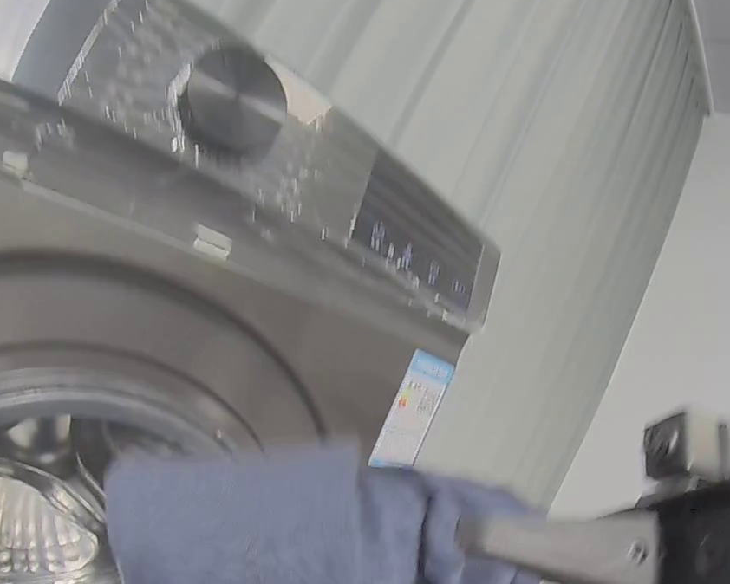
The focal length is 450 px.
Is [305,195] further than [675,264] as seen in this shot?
No

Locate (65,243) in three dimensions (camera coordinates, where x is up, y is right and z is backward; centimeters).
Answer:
(3.2, -15.3, -21.8)

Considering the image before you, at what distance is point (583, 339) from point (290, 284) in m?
1.900

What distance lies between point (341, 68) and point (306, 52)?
11.4 centimetres

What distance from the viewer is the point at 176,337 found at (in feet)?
0.898

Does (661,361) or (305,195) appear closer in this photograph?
(305,195)

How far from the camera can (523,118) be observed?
4.249 ft

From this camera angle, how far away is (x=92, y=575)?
0.501 meters

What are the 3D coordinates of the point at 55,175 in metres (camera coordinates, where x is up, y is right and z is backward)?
(0.065, -0.152, -0.208)

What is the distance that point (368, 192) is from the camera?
32.8cm

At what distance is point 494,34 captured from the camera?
114.9cm

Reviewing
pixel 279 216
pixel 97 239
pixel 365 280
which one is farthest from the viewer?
pixel 365 280

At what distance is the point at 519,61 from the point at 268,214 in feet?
4.061

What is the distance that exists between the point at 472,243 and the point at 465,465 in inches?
51.77

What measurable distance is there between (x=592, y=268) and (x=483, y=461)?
3.092 feet

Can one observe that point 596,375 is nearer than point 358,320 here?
No

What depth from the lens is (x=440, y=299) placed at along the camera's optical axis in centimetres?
38.9

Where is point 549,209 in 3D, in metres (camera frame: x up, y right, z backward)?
(0.303, 0.611, -1.484)

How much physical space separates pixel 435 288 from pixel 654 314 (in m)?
2.439

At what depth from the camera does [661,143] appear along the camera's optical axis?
2.053 m

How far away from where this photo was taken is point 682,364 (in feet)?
6.792

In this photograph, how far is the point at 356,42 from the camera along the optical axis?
36.72 inches

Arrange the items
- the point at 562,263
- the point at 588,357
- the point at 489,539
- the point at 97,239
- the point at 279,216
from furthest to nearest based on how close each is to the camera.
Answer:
the point at 588,357 → the point at 562,263 → the point at 279,216 → the point at 97,239 → the point at 489,539
